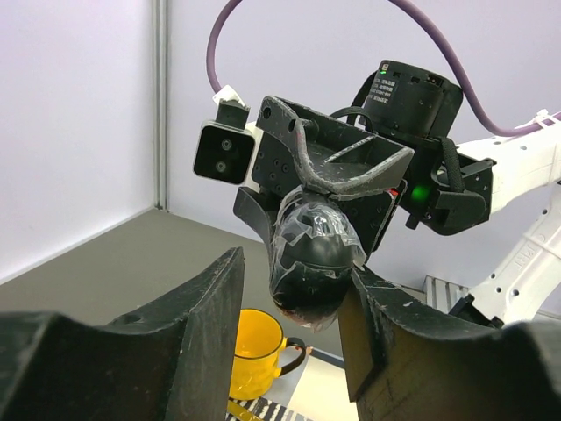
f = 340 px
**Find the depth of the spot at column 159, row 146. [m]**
0.904

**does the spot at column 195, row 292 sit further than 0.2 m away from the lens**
No

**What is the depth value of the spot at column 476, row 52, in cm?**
61.3

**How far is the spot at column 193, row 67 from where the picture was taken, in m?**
0.814

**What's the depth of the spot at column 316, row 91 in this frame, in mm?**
731

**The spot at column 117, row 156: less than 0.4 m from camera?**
No

